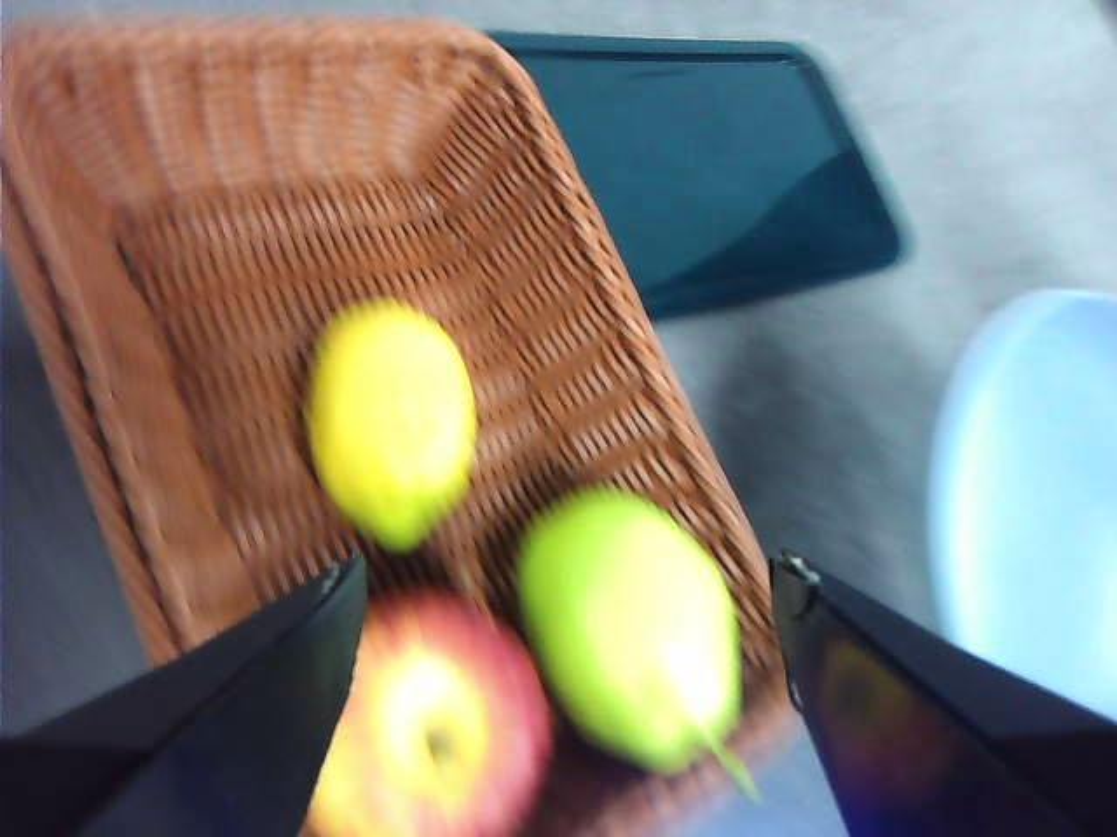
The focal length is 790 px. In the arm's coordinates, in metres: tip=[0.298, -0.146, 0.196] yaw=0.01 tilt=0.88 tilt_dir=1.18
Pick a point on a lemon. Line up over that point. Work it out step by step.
Lemon: pixel (393, 421)
Where the gripper would land: (353, 706)
Gap right in the image ≈ -0.007 m, after correcting for the viewing angle (in raw pixels, the point is right of the landing spot)
Gap up in the image ≈ 0.081 m
Image right, in the arm's axes = (cos(yaw), sin(yaw)) = (cos(0.01), sin(0.01)) = (1.000, 0.010)
Image up, in the arm's axes = (-sin(yaw), cos(yaw)) = (-0.010, 1.000)
Move = gap right * image right + gap up * image up = -0.007 * (1.000, 0.010) + 0.081 * (-0.010, 1.000) = (-0.008, 0.081) m
Target = tip + move = (0.298, -0.146) + (-0.008, 0.081) = (0.290, -0.065) m
Length of the move = sqrt((-0.008)^2 + 0.081^2) = 0.081 m
Lined up already (within 0.02 m)? 0.081 >= 0.02, so no
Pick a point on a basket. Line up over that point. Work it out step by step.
Basket: pixel (194, 194)
Where the gripper would land: (353, 706)
Gap right in the image ≈ -0.082 m
Gap up in the image ≈ 0.180 m
Image right, in the arm's axes = (cos(yaw), sin(yaw)) = (cos(0.01), sin(0.01)) = (1.000, 0.010)
Image up, in the arm's axes = (-sin(yaw), cos(yaw)) = (-0.010, 1.000)
Move = gap right * image right + gap up * image up = -0.082 * (1.000, 0.010) + 0.180 * (-0.010, 1.000) = (-0.084, 0.179) m
Target = tip + move = (0.298, -0.146) + (-0.084, 0.179) = (0.214, 0.033) m
Length of the move = sqrt((-0.084)^2 + 0.179^2) = 0.198 m
Lined up already (within 0.02 m)? 0.198 >= 0.02, so no
